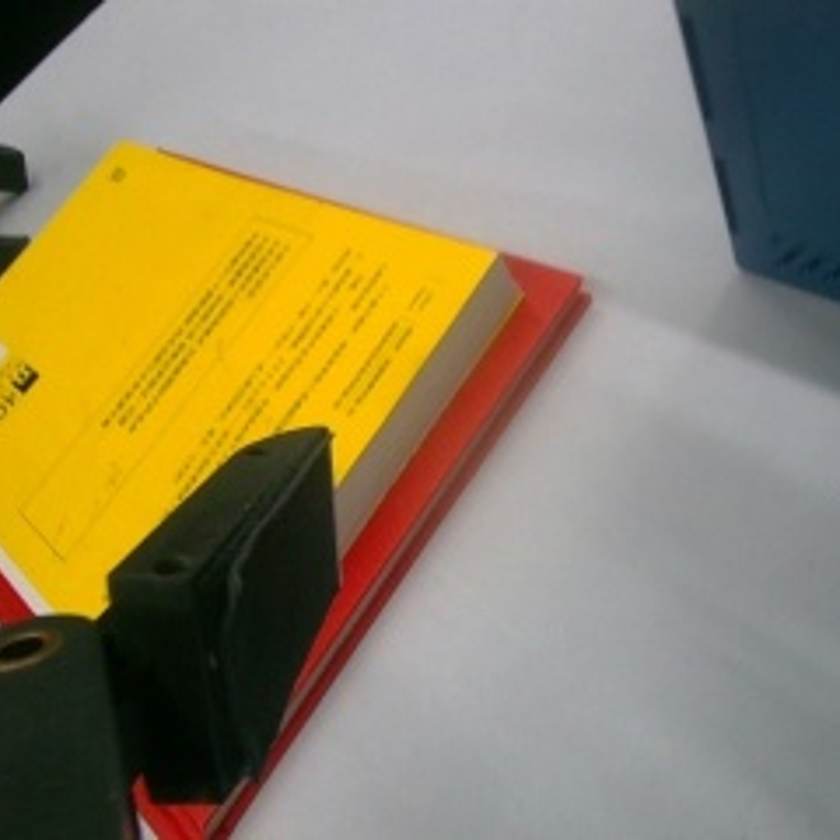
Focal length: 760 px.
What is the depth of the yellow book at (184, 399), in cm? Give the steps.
Physical span ≈ 14.3 cm
Edge pixels: (23, 585), (349, 210)
Span in pixels = sqrt((349 - 23)^2 + (585 - 210)^2) = 497 px
Depth = focal length * physical span / span in pixels = 760 * 14.3 / 497 = 21.9 cm
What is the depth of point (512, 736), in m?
0.168
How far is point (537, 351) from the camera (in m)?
0.208
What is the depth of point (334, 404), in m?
0.199
